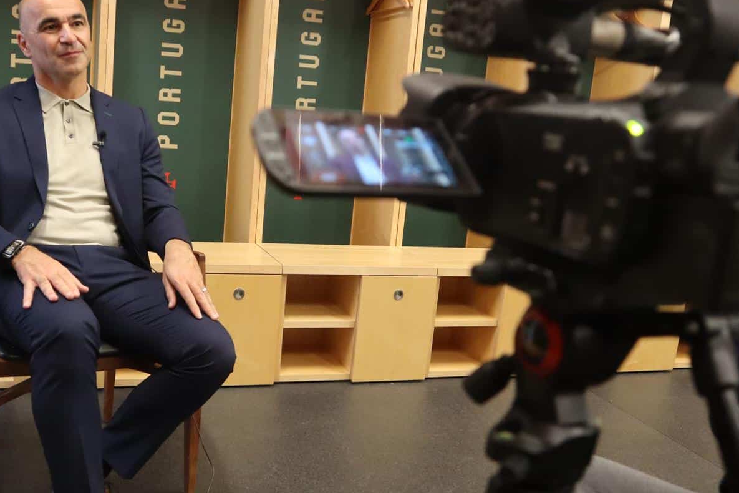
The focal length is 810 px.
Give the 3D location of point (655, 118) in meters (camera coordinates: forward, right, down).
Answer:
(0.59, 0.20, -0.09)

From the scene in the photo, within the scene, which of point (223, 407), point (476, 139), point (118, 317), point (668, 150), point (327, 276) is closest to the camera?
point (668, 150)

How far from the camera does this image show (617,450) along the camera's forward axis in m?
2.81

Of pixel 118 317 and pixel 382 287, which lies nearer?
pixel 118 317

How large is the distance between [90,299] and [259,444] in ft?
2.67

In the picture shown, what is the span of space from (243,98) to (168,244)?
1486 millimetres

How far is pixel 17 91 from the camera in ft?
7.09

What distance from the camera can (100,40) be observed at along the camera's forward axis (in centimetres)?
304

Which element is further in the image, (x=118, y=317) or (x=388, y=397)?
(x=388, y=397)

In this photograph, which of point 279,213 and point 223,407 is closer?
point 223,407

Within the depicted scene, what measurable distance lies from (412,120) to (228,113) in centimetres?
307

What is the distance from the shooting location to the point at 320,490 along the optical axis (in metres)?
2.30

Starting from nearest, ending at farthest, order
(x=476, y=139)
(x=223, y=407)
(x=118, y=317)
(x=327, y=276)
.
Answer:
(x=476, y=139), (x=118, y=317), (x=223, y=407), (x=327, y=276)

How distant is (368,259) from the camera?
3262mm

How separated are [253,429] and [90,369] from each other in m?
0.98

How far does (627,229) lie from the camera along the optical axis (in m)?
0.58

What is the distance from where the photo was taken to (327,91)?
12.5 feet

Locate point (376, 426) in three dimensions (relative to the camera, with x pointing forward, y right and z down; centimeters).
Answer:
(282, 2, 63)

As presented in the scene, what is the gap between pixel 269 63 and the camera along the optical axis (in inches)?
127

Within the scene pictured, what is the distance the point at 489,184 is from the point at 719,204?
21 centimetres

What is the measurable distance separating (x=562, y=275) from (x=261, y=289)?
7.82ft

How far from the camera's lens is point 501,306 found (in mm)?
3430

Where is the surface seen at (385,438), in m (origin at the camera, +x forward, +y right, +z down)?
(2.72, 0.05, 0.65)
